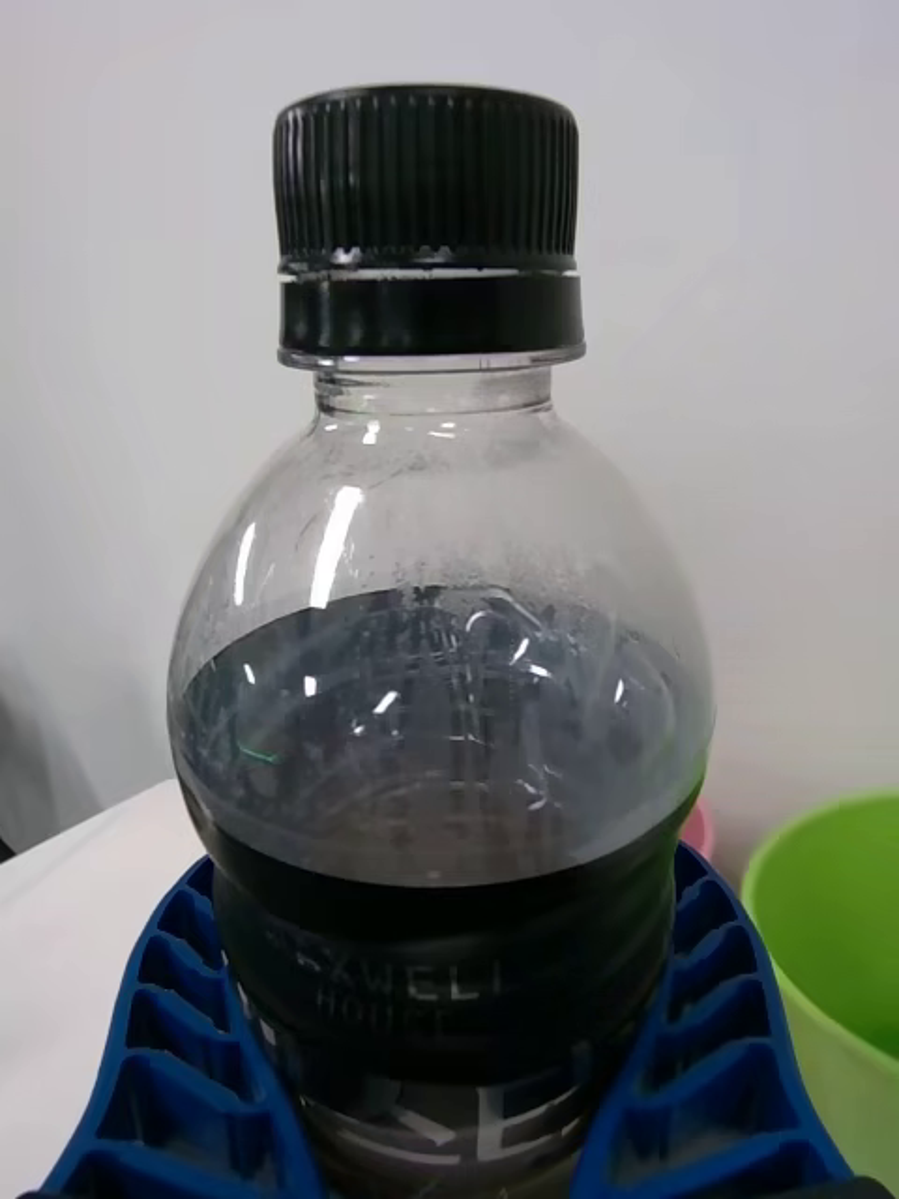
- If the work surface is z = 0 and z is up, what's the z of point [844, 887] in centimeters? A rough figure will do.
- Roughly 18 centimetres.
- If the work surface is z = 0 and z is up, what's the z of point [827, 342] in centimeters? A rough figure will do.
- Roughly 41 centimetres.
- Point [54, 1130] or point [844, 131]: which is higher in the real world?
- Point [844, 131].
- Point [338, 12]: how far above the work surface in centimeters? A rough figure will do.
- Roughly 66 centimetres.
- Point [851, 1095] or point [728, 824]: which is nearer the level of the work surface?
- Point [728, 824].
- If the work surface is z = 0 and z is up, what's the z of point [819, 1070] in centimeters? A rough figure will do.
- Roughly 19 centimetres.
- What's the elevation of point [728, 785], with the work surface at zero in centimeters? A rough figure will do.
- Roughly 18 centimetres.
